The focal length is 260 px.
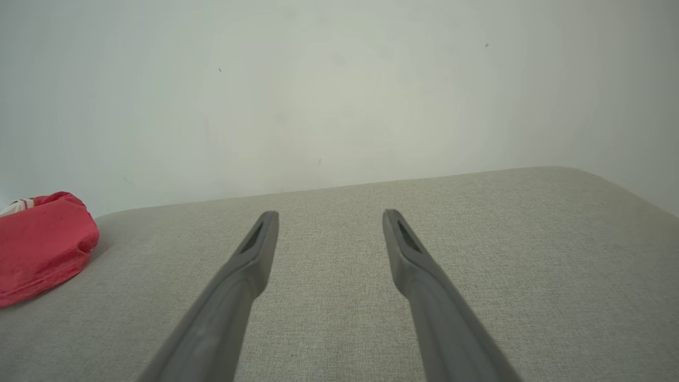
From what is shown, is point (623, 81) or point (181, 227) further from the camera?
point (623, 81)

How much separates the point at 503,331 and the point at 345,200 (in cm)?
28.2

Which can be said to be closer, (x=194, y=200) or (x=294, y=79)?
(x=294, y=79)

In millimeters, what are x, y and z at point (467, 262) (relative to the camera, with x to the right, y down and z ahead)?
(128, 52, 263)

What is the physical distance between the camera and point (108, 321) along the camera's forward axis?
0.270 meters

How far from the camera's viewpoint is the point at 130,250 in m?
0.388

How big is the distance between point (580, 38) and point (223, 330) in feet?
2.499

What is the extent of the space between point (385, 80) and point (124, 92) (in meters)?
0.659

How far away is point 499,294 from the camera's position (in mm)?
226

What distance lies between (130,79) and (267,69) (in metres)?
0.363

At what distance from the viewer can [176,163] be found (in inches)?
28.27

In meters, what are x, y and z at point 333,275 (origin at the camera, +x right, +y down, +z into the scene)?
(-0.008, 0.068, 0.276)

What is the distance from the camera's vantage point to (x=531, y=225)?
0.299 m

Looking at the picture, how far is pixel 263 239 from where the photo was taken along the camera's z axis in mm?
94

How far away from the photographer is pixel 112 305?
28.9 cm

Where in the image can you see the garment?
(42, 244)

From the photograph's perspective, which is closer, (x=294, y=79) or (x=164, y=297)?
(x=164, y=297)

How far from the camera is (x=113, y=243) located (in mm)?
422
